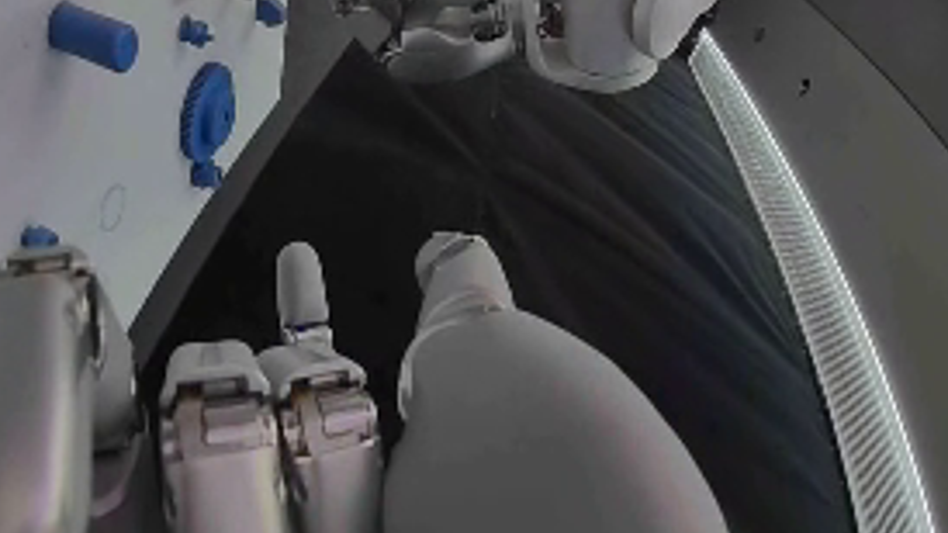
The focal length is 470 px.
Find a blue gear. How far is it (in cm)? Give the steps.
Location: (209, 109)
Edge pixels: (207, 64), (207, 188)
Size in pixels = 188 − 64 = 124 px
Physical size ≈ 7.3 cm
Distance = focal length × physical size ÷ size in pixels = 470 × 7.3 ÷ 124 = 27.7 cm
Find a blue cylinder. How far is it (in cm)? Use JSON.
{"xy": [88, 36], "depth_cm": 13.2}
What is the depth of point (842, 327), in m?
1.177
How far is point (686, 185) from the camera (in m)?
1.579
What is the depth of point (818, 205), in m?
1.431
